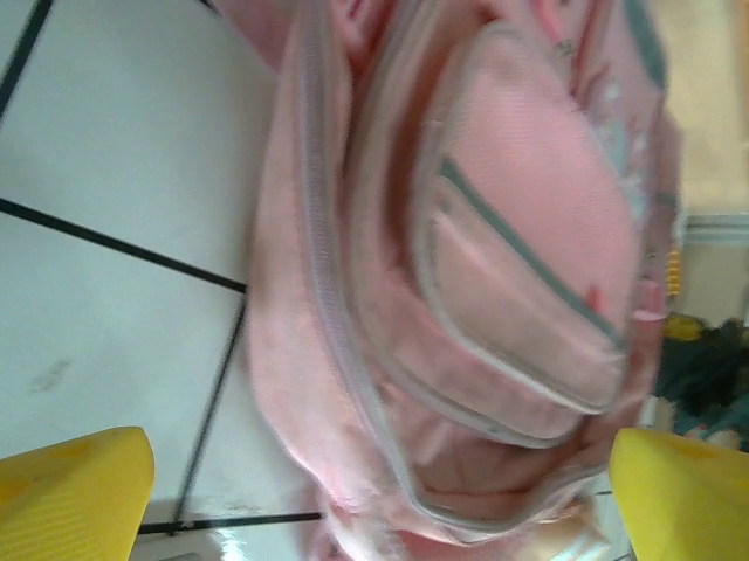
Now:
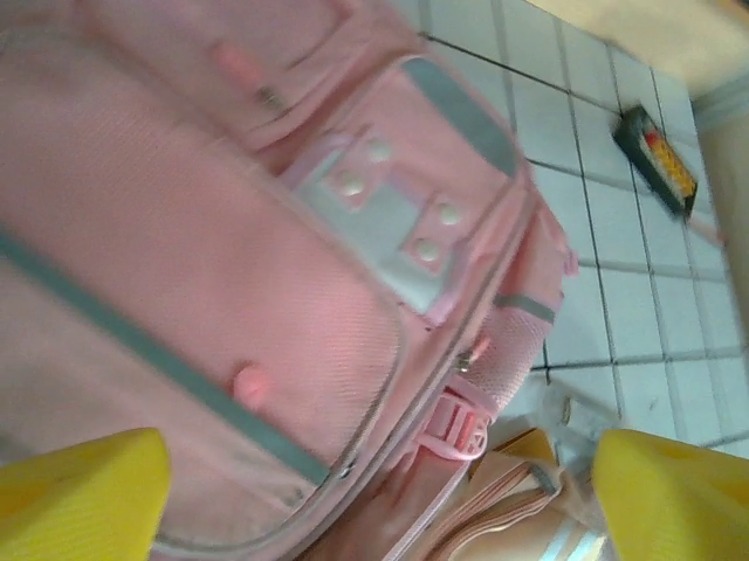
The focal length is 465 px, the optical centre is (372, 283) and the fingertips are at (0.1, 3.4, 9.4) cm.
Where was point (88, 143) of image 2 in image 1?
[526, 127]
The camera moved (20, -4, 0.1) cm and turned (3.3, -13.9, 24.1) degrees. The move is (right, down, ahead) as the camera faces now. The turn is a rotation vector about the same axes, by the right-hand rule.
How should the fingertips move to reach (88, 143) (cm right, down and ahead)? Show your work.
Same point in image 1: (526, 127)
Lens distortion: small
Without the rotation = (526, 127) rotated by (-3.3, 13.9, -24.1) degrees = (574, 65)
Parallax in x = 574 - 88 = 486 px
Pixels from centre = 574 - 372 = 202 px
Depth = (focal length × move right - pixels from centre × move ahead) / parallax = (465 × 20 - 202 × 0.1) / 486 = (9300 - 20.2) / 486 = 9279.8 / 486 = 19.1 cm
Right of the camera = (x - centre x) × depth / focal length = (88 - 372) × 19.1 / 465 = -11.7 cm
Down from the camera = (y - centre y) × depth / focal length = (143 - 283) × 19.1 / 465 = -5.8 cm
From the fingertips = (right, down, depth) - fingertips = (-11.7, -5.8, 19.1) - (0.1, 3.4, 9.4) = (-11.8, -9.2, 9.7) cm
Between the fingers? no
